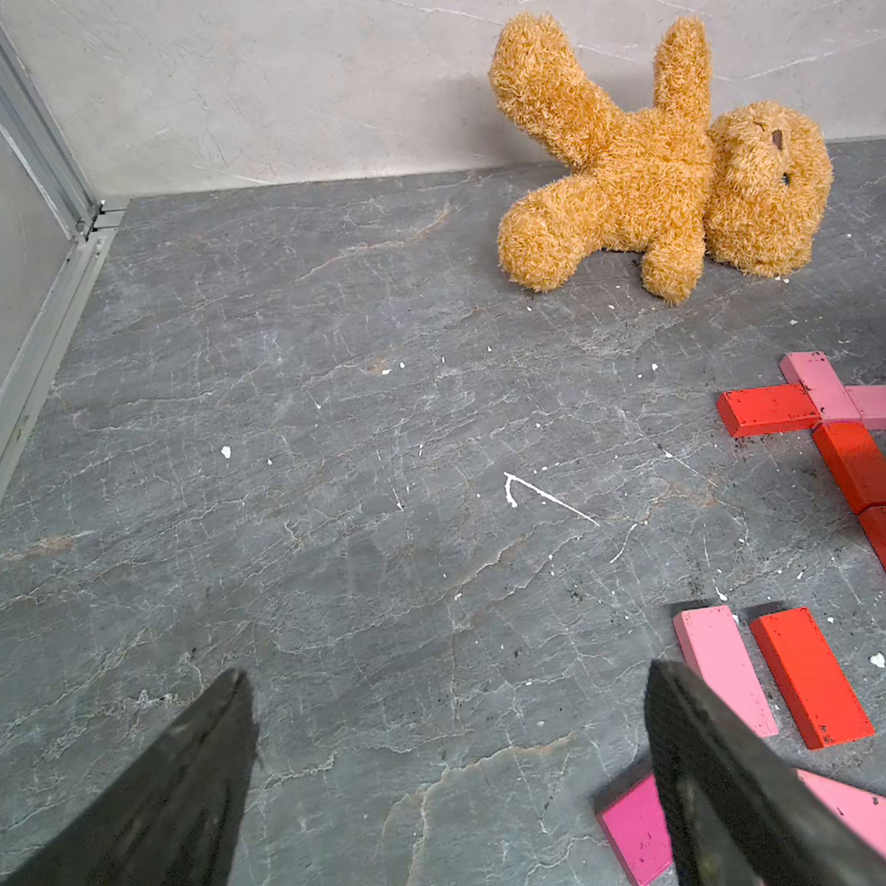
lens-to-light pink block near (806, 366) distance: 15.3 inches
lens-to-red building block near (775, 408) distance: 14.5 inches
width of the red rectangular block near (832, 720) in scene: 1.3 inches
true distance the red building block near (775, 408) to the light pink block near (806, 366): 2.0 inches
